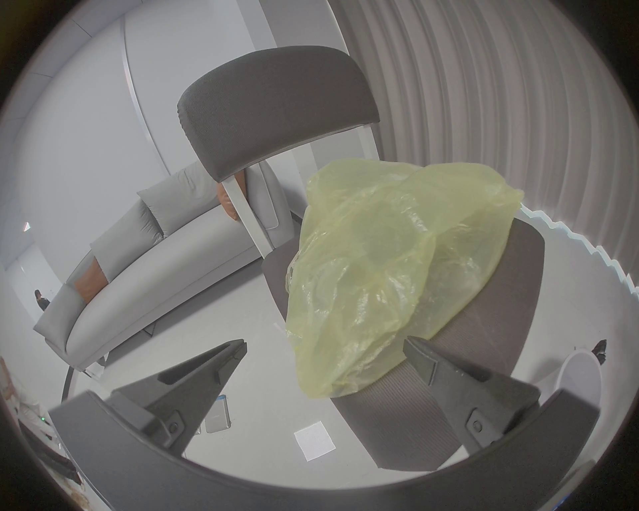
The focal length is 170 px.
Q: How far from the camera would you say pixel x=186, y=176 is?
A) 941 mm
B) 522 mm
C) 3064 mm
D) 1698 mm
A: A)
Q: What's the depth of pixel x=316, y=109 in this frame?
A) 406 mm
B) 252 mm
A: B)
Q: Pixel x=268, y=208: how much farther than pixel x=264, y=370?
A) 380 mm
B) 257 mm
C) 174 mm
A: B)
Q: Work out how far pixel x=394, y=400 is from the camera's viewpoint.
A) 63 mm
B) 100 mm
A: B)
